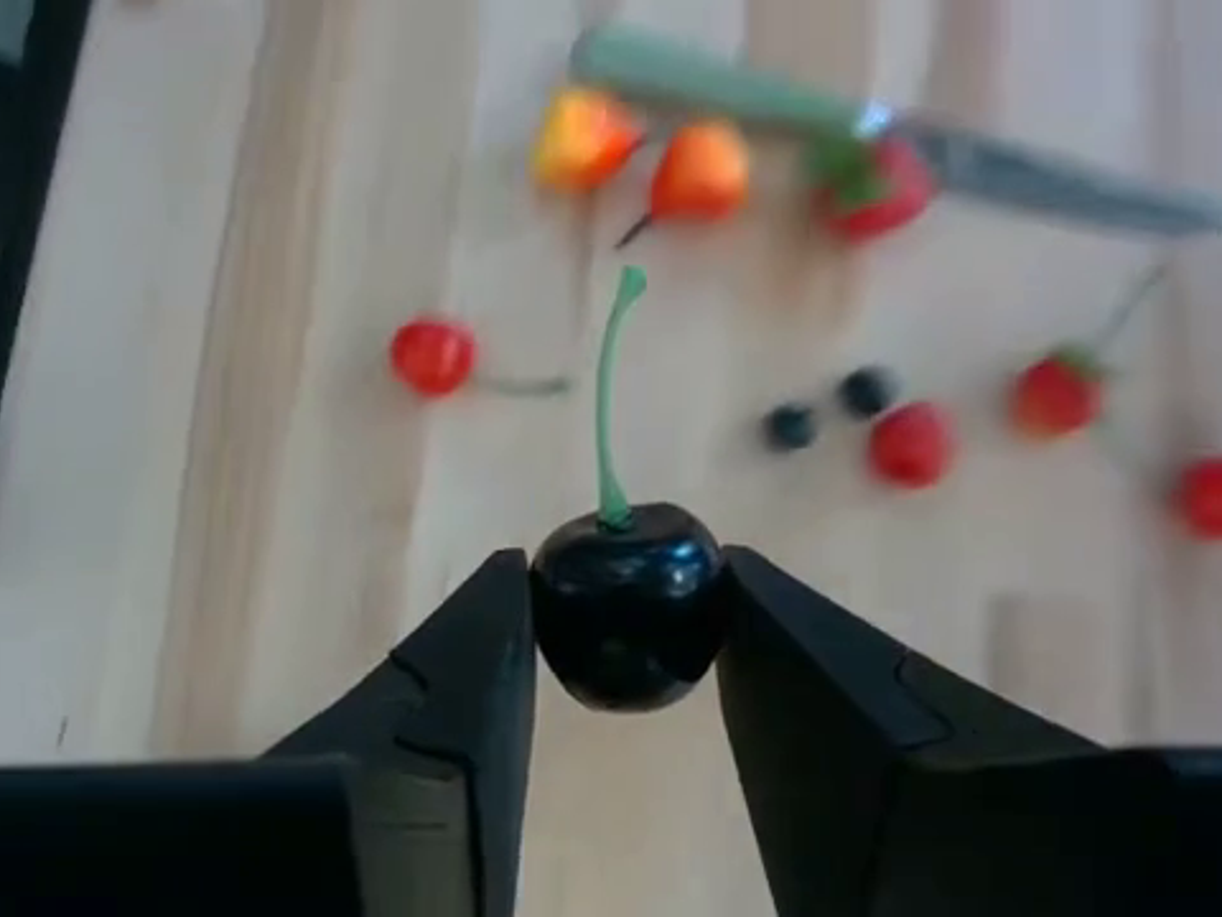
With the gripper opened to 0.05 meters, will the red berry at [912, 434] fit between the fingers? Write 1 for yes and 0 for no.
1
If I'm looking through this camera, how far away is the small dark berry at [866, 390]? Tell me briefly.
Roughly 0.255 meters from the viewpoint.
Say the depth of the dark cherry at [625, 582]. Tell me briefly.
Depth: 0.095 meters.
